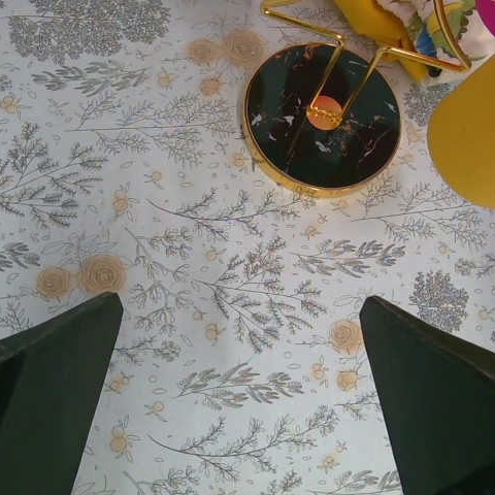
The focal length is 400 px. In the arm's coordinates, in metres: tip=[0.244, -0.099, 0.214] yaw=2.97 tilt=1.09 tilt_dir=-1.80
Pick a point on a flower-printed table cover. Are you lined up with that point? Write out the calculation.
Flower-printed table cover: at (84, 167)
Spot straight below the gripper: (212, 324)
Error right in the picture ≈ -0.120 m
Error up in the picture ≈ 0.140 m
Picture right, in the arm's axes = (cos(yaw), sin(yaw)) = (cos(2.97), sin(2.97)) = (-0.985, 0.171)
Picture up, in the arm's axes = (-sin(yaw), cos(yaw)) = (-0.171, -0.985)
Move = error right × picture right + error up × picture up = -0.120 × (-0.985, 0.171) + 0.140 × (-0.171, -0.985) = (0.094, -0.158) m
Target = tip + move = (0.244, -0.099) + (0.094, -0.158) = (0.338, -0.257) m
Length of the move = √(0.094² + (-0.158)²) = 0.184 m
Lined up (within 0.02 m)? 0.184 ≥ 0.02, so no
